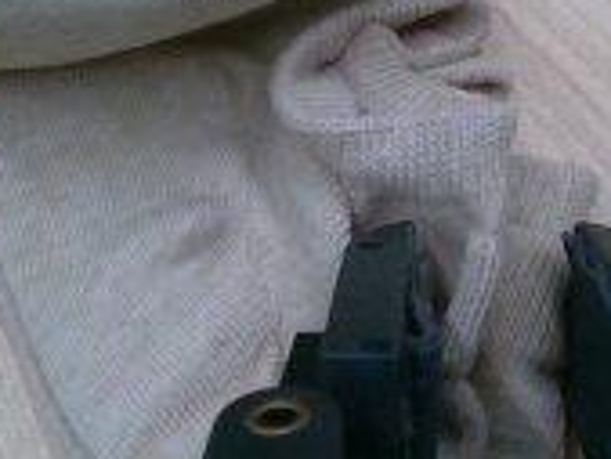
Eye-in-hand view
Which lies at a shorter distance from the camera: pixel x=240, y=366 or pixel x=23, y=457? Pixel x=240, y=366.
What distance separates pixel x=103, y=417 from the camera? A rough figure will do. Around 96mm.
Say how far pixel x=103, y=417 is from pixel x=312, y=222. A rough figure will do. The distance is about 33mm.
What's farther from the viewpoint: pixel x=312, y=222 or pixel x=381, y=280? Pixel x=312, y=222 is further.
What's the range from the camera to pixel x=258, y=117? A rough figure will do. Depth: 108mm.
Is pixel x=189, y=431 less than 200mm out from the lens? (Y/N) Y
What distance is there between pixel x=381, y=280 and pixel x=258, y=117? A rough figure will do. I'd say 40mm.
